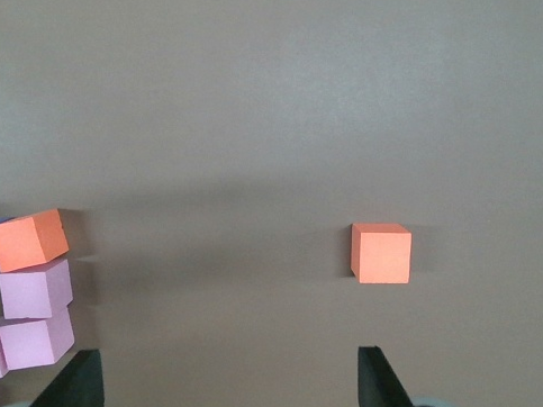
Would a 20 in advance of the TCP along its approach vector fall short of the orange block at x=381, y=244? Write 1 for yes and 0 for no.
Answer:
0
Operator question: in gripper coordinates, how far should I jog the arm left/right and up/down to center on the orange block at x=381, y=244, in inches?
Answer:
6.2 in to the right, 1.5 in down
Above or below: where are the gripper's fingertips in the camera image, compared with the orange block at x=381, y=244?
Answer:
below
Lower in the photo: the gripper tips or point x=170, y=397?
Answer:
point x=170, y=397
